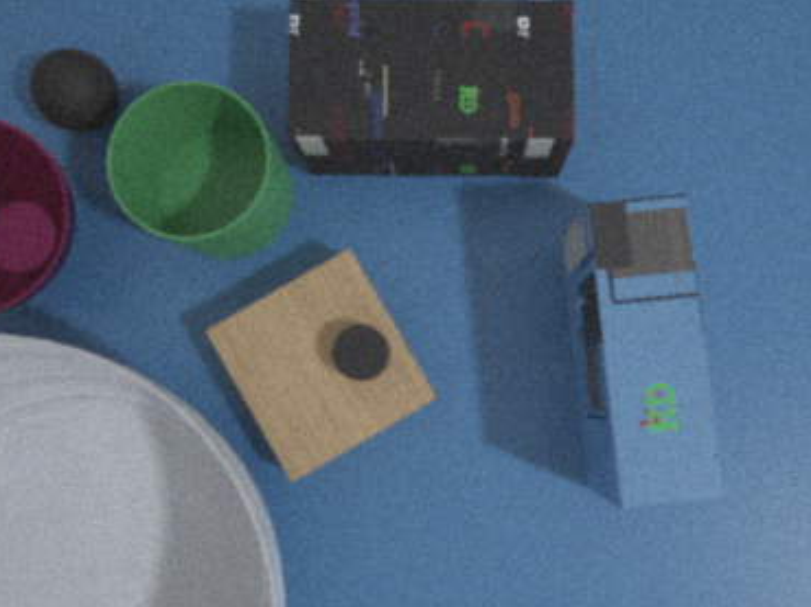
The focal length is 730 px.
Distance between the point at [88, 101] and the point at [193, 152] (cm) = 5
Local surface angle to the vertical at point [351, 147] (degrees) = 2
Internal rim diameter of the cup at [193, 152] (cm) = 7
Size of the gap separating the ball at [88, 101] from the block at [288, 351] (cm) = 12
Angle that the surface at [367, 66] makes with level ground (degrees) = 0
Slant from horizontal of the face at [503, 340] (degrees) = 0
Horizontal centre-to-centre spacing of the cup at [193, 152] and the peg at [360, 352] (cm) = 11
